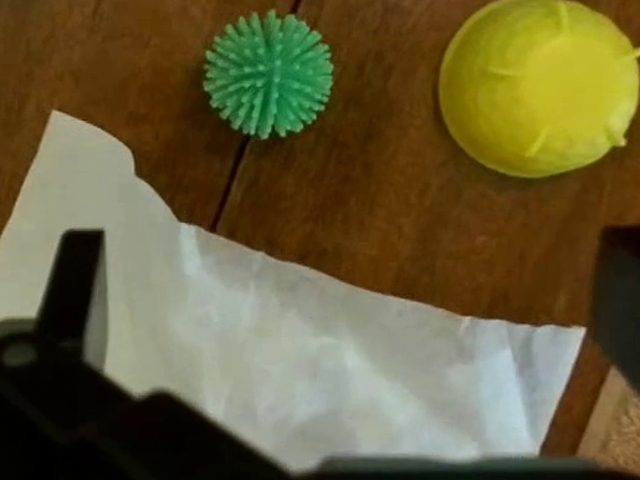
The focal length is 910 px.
<question>Moving the crumpled white paper at (303,345) toward the yellow cup: is that a move to the left or to the right in this view?</question>
<answer>right</answer>
<question>The yellow cup is the target. Which way does the green spiky ball have to move in the image to reach it, right or left?</question>
<answer>right</answer>
<question>Is the green spiky ball small enough across to fit between gripper fingers set to 80 mm? Return a boolean.</question>
<answer>true</answer>
<question>Vertically in the image, from the yellow cup to the crumpled white paper at (303,345): up or down?</question>
<answer>down</answer>
<question>Looking from the crumpled white paper at (303,345) in the image, is the green spiky ball up or down?</question>
<answer>up</answer>
